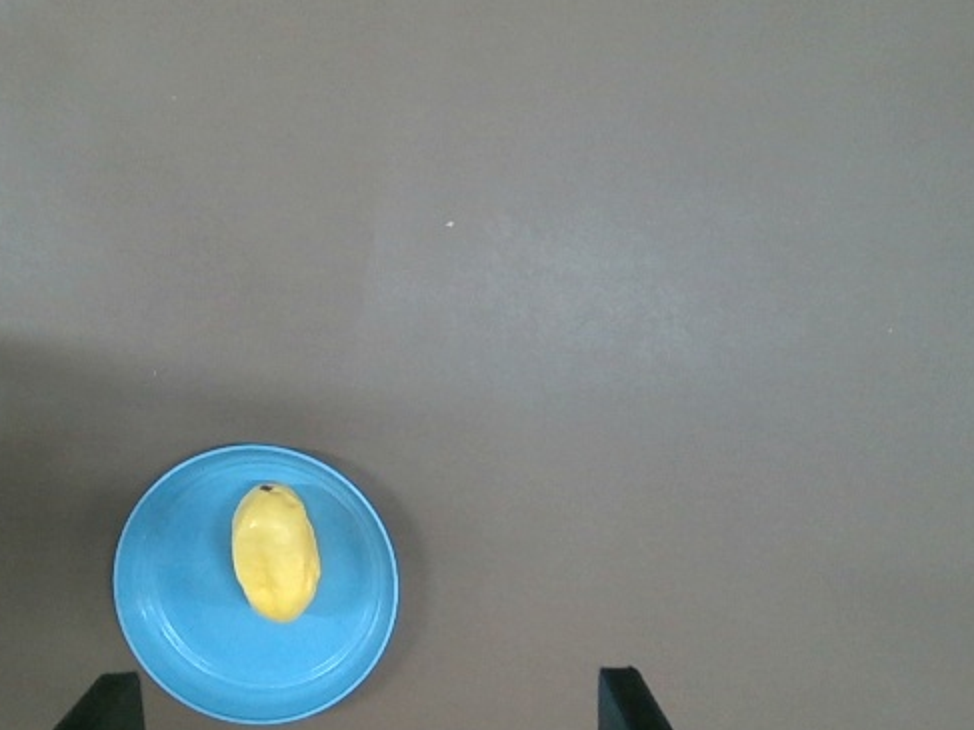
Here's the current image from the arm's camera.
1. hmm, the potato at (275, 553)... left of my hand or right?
For alignment with the potato at (275, 553), the direction of travel is left.
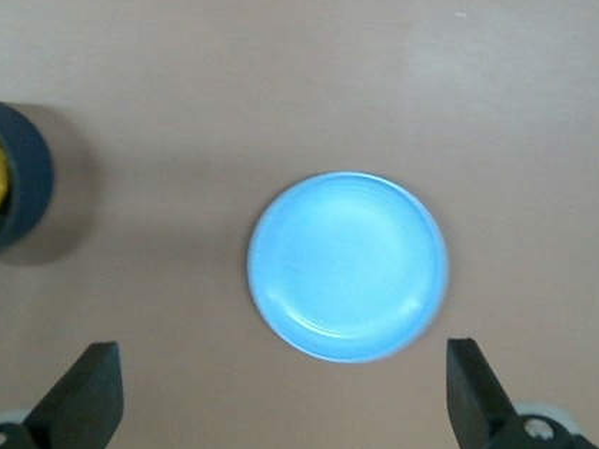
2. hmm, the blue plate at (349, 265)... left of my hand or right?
For alignment with the blue plate at (349, 265), the direction of travel is right.
